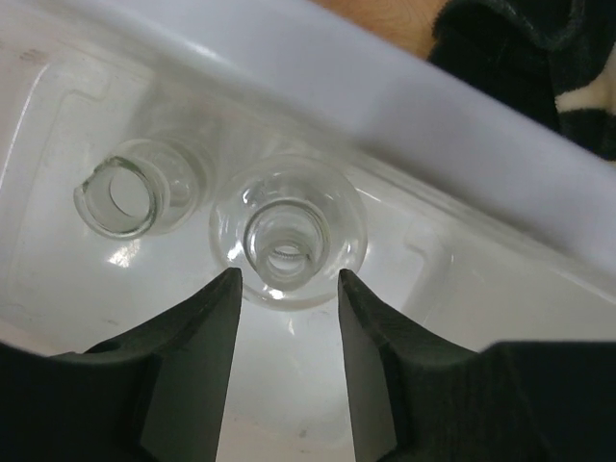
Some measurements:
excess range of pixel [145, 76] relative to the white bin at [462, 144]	16.2 cm
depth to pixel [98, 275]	23.9 cm
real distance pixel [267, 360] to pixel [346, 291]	15.9 cm
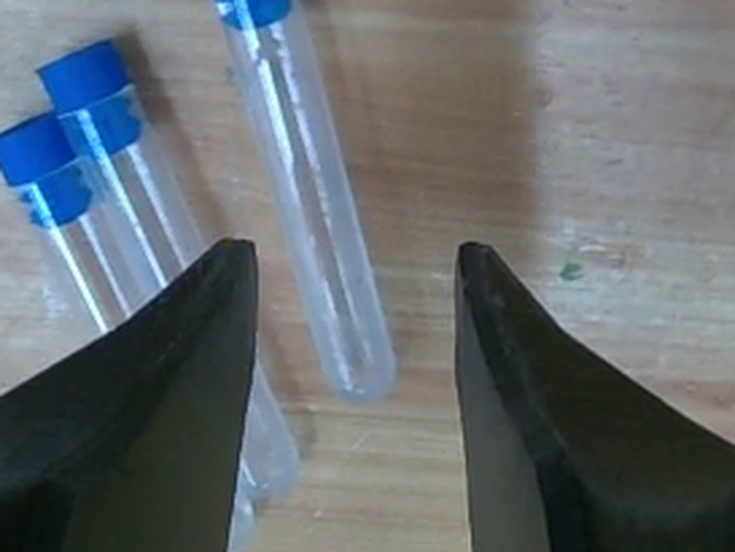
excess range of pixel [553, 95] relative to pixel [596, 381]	7.6 cm
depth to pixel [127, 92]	16.8 cm
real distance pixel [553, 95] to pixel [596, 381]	8.6 cm
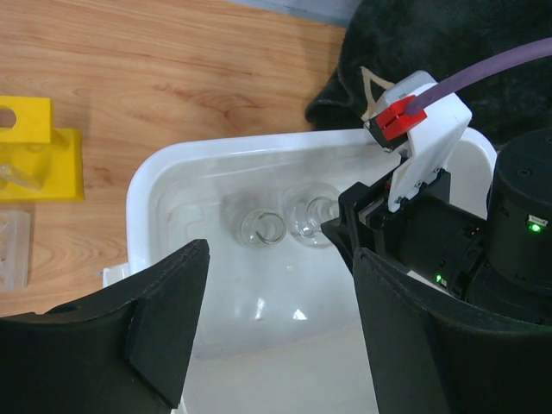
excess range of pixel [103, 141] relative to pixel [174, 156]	15.1 cm
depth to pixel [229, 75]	42.9 cm
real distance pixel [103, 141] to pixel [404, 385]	38.7 cm
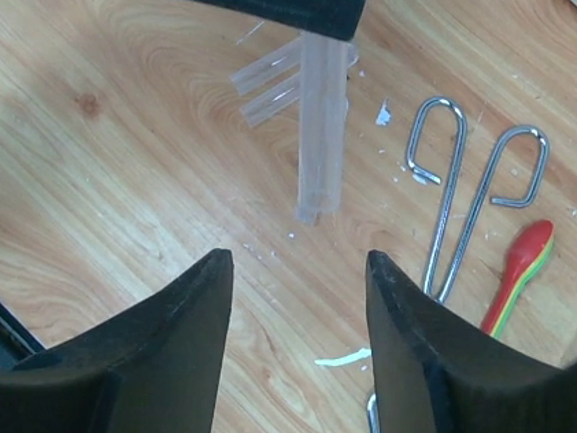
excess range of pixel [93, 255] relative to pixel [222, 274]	17.6 cm
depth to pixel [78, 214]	31.4 cm
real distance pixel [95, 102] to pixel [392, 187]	18.2 cm
